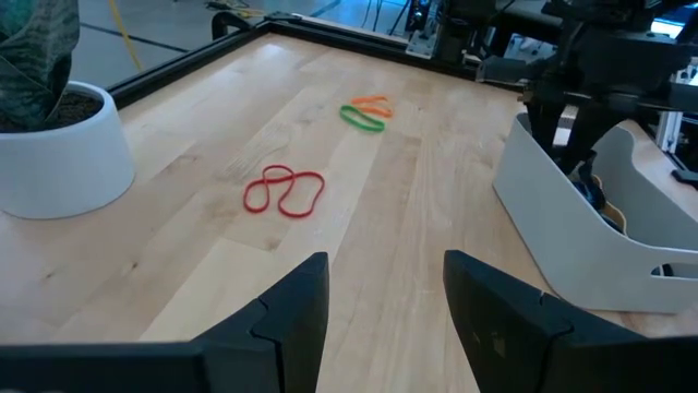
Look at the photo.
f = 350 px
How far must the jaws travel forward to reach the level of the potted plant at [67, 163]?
0.148 m.
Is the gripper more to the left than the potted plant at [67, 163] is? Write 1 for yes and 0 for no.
0
